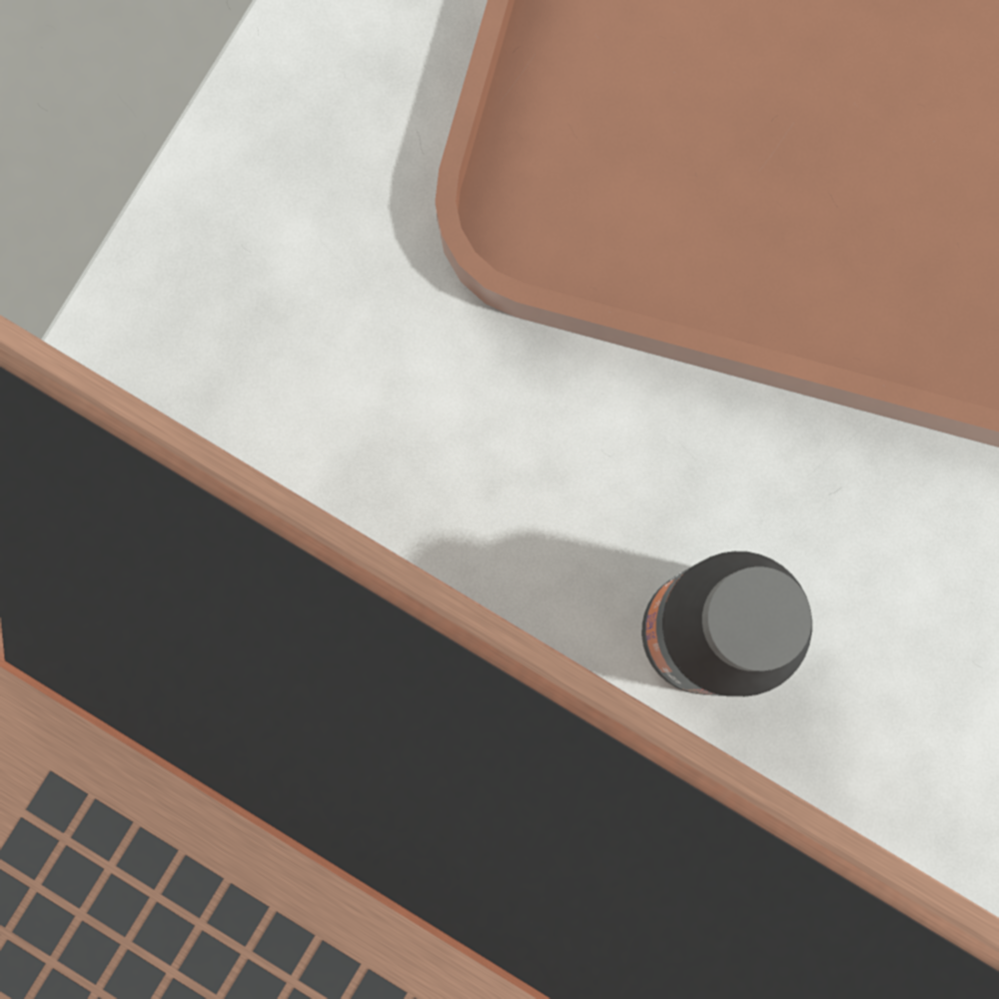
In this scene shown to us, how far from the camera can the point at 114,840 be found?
0.550 m

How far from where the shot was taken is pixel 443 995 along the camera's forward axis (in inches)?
21.44

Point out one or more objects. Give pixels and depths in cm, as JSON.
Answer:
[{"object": "bottle", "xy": [728, 626], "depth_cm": 44.9}]

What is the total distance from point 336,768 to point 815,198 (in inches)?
11.14

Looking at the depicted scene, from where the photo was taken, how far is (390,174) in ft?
1.941

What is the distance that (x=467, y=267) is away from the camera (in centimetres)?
56.3

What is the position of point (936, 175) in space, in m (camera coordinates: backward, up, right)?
(-0.589, 0.123, 0.166)

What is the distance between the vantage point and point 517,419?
0.581 m

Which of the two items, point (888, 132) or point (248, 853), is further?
point (888, 132)

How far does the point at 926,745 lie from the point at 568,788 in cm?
21.2

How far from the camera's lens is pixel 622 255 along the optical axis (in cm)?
58.5

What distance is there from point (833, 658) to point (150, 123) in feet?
2.960

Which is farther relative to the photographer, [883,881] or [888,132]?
[888,132]

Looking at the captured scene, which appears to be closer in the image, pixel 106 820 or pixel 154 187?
pixel 106 820

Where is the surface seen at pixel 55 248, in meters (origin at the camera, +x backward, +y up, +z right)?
(-1.271, 0.206, -0.363)

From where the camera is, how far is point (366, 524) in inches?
22.67

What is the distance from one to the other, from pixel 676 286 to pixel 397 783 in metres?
0.228

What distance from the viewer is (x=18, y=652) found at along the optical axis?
0.535 meters
